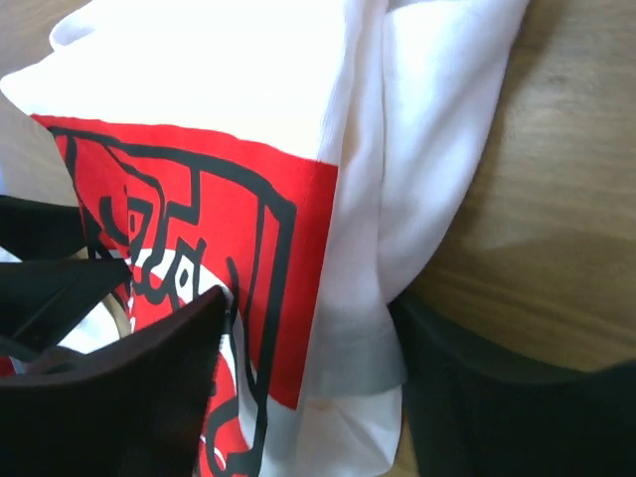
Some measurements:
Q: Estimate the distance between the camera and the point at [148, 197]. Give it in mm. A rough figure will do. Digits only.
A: 202
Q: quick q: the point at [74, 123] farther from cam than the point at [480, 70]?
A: Yes
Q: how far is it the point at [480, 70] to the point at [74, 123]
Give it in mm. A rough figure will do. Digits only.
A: 214
